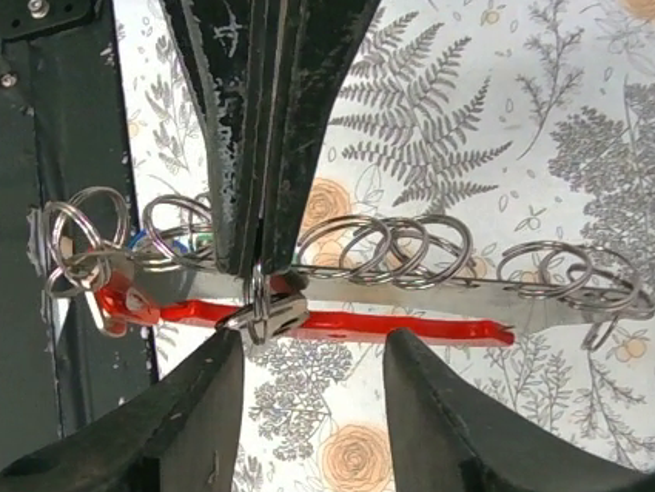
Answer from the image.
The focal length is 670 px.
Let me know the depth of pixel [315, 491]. about 37.0 centimeters
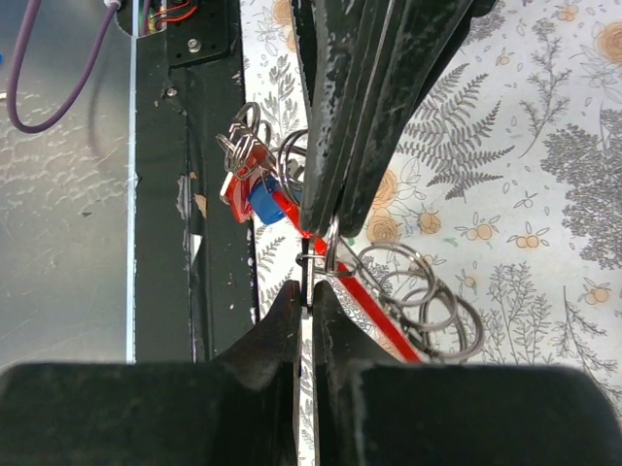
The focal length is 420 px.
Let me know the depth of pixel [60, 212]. about 44.3 centimeters
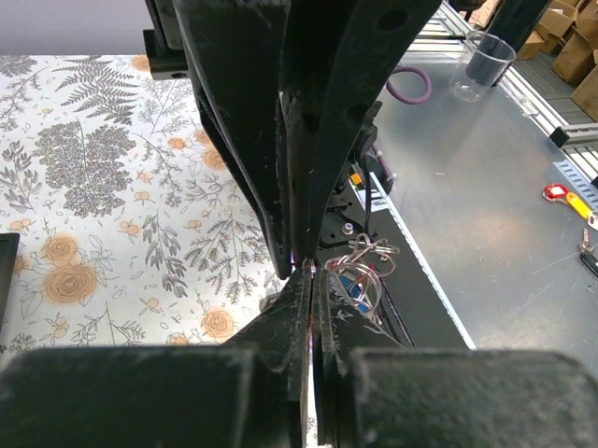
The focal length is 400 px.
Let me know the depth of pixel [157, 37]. about 14.6 centimeters
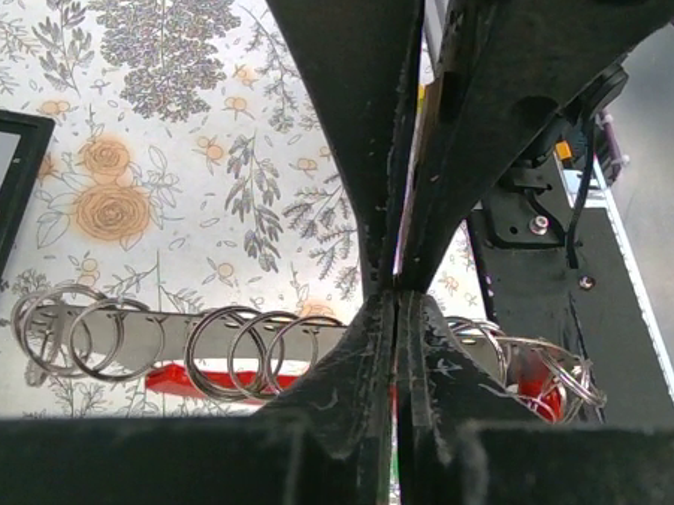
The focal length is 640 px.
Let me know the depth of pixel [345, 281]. about 41.5 centimeters
